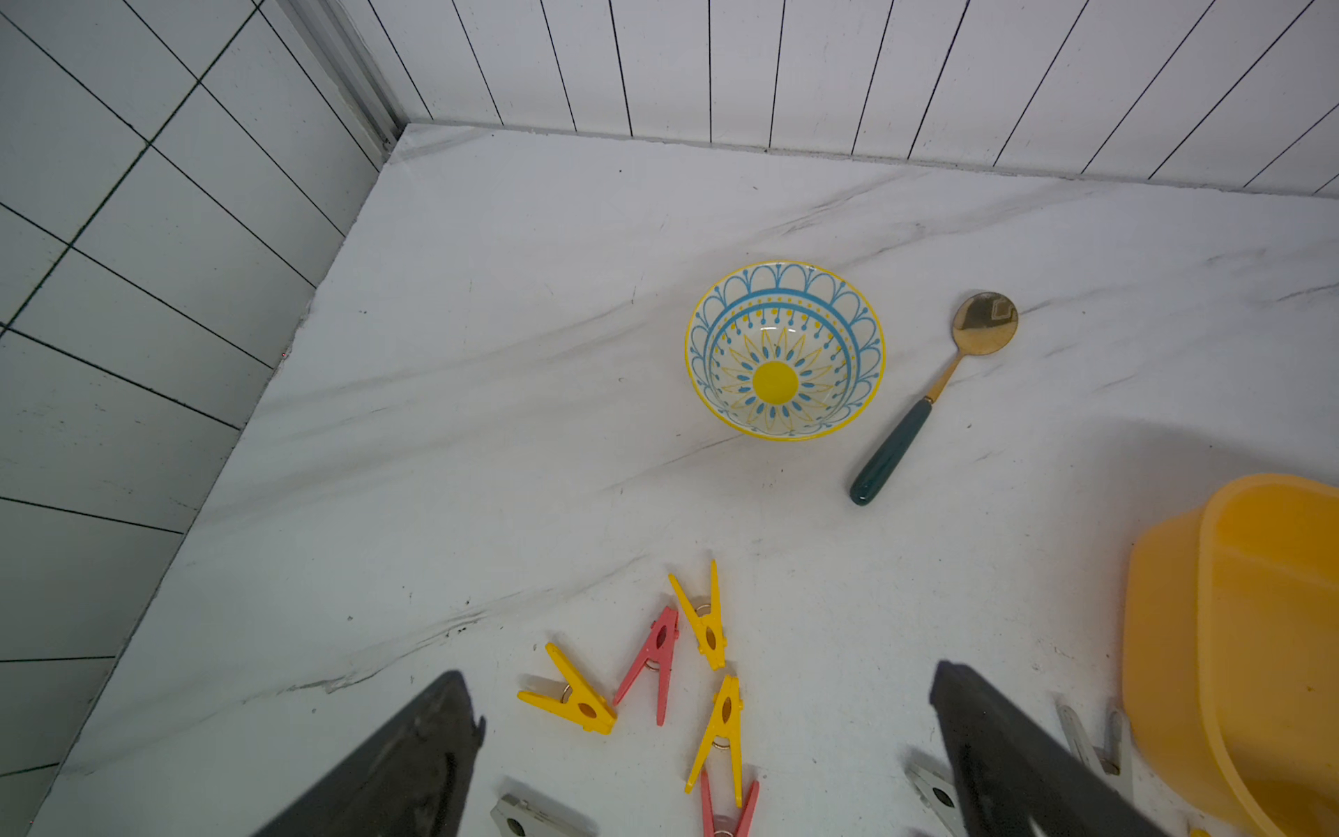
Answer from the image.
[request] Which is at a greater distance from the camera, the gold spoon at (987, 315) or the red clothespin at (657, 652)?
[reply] the gold spoon
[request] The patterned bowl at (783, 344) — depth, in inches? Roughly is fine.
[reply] 13 in
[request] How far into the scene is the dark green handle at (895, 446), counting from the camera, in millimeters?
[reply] 300 mm
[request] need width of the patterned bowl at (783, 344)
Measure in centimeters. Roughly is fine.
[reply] 12 cm
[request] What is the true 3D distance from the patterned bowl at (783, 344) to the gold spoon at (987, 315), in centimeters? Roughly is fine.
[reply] 14 cm
